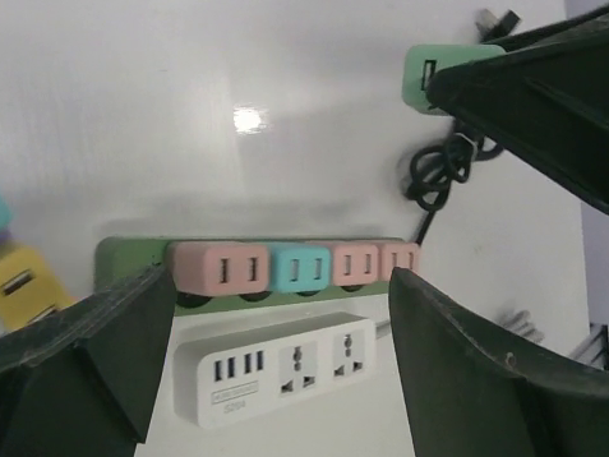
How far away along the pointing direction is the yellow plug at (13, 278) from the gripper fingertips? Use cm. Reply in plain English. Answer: Estimated 2.2 centimeters.
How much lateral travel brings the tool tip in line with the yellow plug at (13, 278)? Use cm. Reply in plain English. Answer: From here, 10.7 centimeters left.
